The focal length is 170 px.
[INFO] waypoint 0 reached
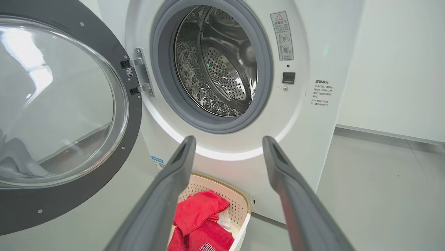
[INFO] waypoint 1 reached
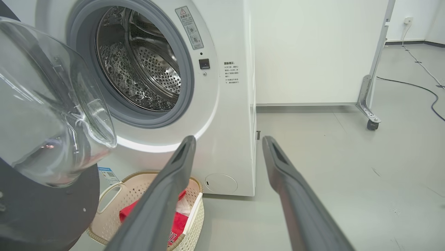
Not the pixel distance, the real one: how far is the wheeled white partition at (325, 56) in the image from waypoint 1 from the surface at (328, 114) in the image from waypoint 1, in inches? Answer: 13.7 inches.
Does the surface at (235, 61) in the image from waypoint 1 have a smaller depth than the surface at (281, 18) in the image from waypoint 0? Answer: No.
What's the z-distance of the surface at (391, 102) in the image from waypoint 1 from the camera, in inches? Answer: 39.5 inches.
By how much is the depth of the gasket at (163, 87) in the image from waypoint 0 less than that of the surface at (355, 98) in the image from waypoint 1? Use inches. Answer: 16.6 inches.
